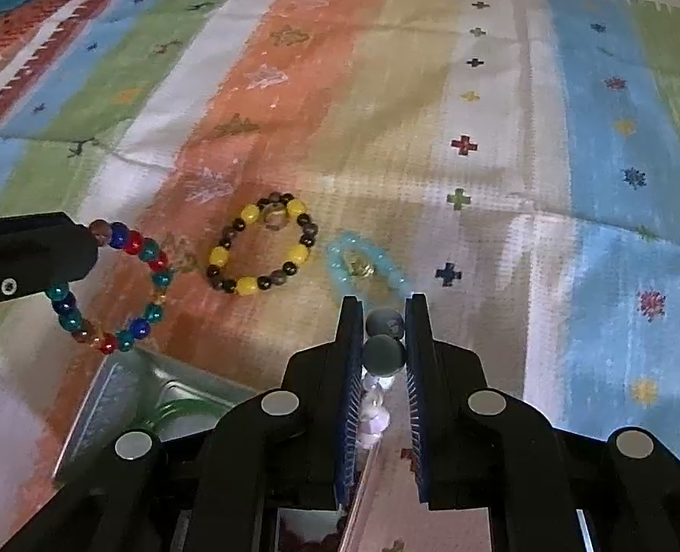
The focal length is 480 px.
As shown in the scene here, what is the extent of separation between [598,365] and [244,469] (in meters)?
0.250

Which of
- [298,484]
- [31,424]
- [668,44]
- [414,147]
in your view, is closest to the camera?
[298,484]

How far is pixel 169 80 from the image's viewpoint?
1.392 feet

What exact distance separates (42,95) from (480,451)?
57.9cm

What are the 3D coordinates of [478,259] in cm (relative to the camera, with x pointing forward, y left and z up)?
(29.7, -8.8, 1.0)

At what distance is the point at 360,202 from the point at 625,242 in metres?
0.190

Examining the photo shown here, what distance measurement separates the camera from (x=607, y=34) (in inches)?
16.27

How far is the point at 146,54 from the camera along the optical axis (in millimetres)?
456

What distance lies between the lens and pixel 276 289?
30.8 centimetres

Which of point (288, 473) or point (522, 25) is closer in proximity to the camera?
point (288, 473)

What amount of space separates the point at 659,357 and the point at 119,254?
37.6 cm

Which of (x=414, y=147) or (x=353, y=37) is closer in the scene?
(x=414, y=147)

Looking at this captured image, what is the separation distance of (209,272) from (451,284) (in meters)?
0.160

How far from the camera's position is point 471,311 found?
28.1 centimetres

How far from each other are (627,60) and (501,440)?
482 millimetres

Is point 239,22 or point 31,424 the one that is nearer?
point 31,424

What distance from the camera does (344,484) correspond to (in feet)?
0.257

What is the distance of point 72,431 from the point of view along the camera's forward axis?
20.0 cm

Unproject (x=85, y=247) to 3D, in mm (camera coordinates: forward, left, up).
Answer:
(138, 83, 6)

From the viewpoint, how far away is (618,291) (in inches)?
10.64

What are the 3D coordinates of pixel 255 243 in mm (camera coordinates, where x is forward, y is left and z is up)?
(329, 59, 22)

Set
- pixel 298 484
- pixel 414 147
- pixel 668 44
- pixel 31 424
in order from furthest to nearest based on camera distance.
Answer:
pixel 668 44 > pixel 414 147 > pixel 31 424 > pixel 298 484

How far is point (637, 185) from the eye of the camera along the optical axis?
1.022ft
